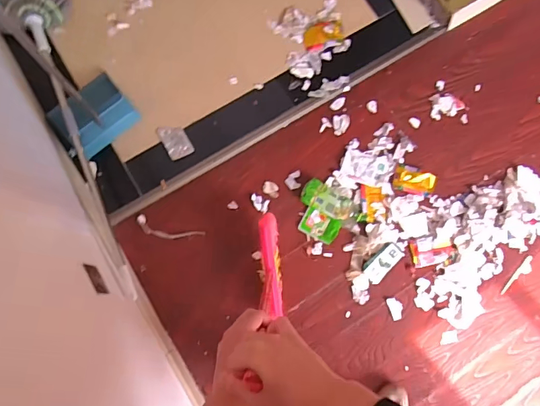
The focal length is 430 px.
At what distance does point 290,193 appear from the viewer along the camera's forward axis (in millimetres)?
1429

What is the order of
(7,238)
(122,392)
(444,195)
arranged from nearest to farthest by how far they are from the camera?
(7,238) → (122,392) → (444,195)

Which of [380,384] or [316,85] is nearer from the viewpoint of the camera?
[380,384]

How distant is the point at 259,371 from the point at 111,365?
2.379ft

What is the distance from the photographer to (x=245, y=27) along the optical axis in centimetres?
156.8

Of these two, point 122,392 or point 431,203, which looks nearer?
point 122,392

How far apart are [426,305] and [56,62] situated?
1.441 meters

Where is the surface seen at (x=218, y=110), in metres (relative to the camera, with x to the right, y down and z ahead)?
(-0.177, -0.316, 1.497)

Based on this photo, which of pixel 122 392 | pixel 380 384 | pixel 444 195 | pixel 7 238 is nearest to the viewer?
pixel 7 238

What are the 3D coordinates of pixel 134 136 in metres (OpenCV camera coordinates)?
(-0.453, -0.221, 1.456)

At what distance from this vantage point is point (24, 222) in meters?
0.943

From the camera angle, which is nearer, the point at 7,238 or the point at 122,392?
the point at 7,238

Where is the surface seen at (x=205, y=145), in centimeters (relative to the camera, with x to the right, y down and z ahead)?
(-21.8, -19.3, 147.2)

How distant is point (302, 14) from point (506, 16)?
0.750 meters

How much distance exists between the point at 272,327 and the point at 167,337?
0.946 m

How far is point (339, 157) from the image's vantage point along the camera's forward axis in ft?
4.805

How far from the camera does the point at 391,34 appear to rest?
1.576 meters

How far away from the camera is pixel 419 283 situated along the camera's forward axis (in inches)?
54.17

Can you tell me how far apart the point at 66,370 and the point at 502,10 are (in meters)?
1.800

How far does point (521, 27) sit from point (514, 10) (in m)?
0.068

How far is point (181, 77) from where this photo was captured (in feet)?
4.967

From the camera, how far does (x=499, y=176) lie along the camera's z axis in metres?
1.458

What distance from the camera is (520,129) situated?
1.507 metres
